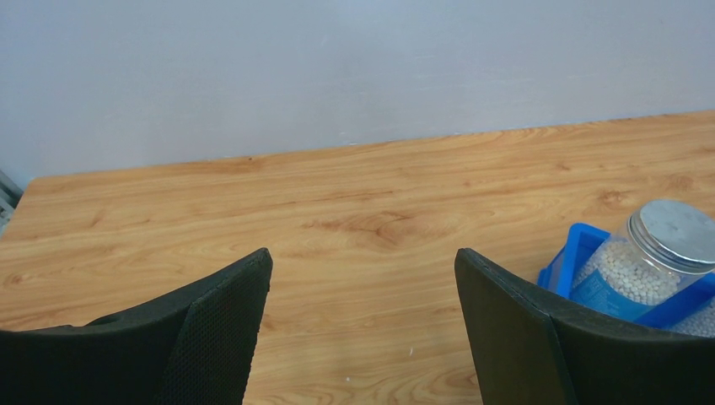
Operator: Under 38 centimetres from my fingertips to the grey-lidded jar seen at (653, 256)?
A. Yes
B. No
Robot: A.
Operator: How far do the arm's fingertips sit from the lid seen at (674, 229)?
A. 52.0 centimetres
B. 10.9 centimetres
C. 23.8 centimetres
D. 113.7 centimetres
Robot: C.
